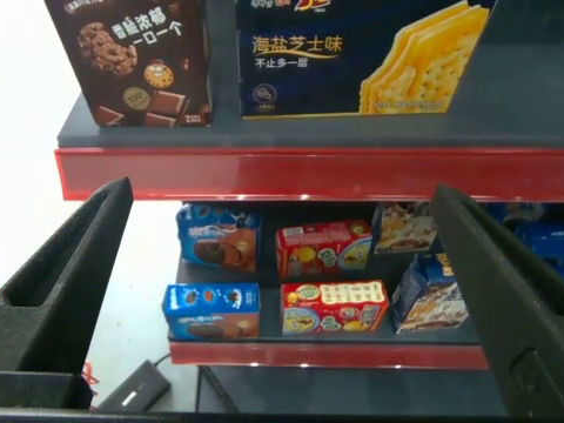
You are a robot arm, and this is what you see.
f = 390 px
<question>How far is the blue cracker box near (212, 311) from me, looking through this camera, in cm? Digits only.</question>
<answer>52.6</answer>
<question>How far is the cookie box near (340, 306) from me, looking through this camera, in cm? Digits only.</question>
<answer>53.1</answer>
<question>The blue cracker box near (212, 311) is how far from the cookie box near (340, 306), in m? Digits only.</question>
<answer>0.176</answer>
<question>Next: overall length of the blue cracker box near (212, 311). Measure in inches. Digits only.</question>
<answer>5.1</answer>
